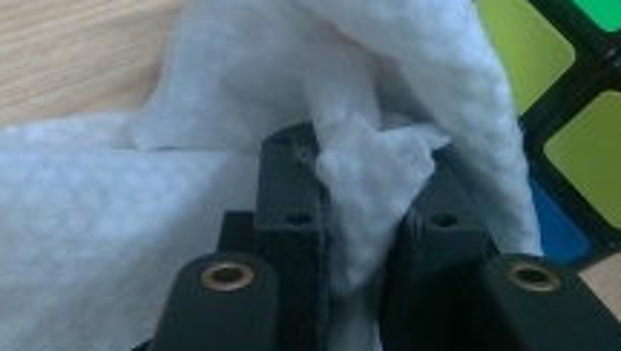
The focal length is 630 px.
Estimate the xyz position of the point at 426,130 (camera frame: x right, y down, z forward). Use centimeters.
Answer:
(1.5, -0.6, 8.3)

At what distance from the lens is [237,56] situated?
0.097 metres

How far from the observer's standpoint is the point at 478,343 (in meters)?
0.071

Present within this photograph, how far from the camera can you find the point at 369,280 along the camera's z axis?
8.5 centimetres

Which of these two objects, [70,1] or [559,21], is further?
[70,1]

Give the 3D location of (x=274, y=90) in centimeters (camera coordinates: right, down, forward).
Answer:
(-0.6, -1.3, 9.7)

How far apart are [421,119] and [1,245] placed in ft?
0.200

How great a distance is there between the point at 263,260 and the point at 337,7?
1.30 inches

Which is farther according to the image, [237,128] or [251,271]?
[237,128]

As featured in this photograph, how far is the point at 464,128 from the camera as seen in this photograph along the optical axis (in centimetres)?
8.1

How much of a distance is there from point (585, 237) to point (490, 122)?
0.022 metres

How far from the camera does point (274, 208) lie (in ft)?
0.253

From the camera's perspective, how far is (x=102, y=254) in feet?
0.294

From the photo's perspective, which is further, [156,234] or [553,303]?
[156,234]

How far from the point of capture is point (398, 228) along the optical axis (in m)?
0.081

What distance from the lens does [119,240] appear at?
9.1 centimetres

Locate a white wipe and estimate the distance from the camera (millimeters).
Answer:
(366, 58), 87 millimeters

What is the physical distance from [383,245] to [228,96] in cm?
3.6
